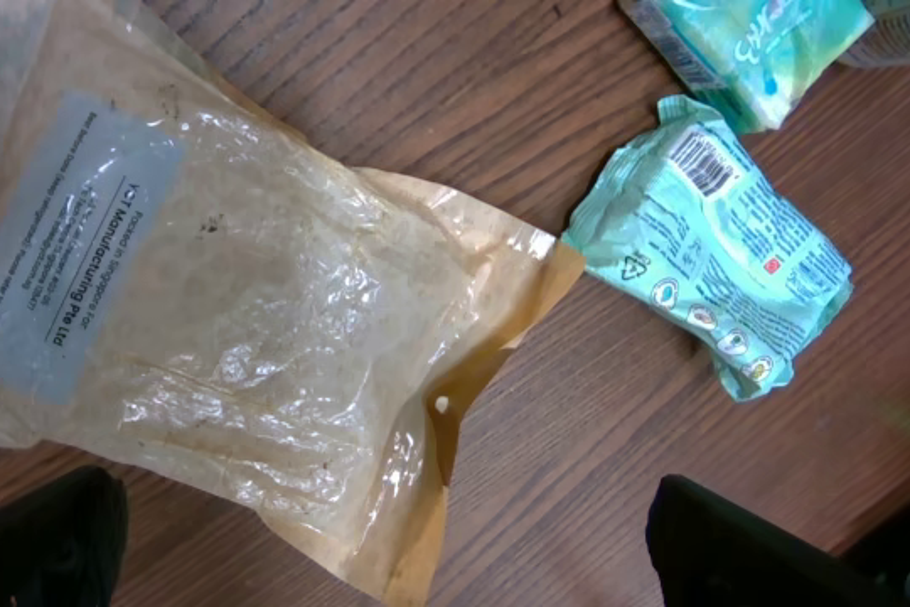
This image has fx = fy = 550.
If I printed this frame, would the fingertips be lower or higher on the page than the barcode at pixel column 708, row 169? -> Lower.
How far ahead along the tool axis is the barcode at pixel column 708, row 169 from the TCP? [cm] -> 13.4 cm.
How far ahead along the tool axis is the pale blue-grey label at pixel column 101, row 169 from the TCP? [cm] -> 7.2 cm.
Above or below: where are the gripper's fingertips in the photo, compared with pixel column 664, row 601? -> Above.
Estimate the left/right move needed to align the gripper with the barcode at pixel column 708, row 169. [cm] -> 12.2 cm to the right.
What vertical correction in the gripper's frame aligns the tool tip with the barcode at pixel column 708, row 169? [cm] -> 2.9 cm up.
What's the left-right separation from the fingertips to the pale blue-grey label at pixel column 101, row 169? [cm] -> 7.2 cm to the left.
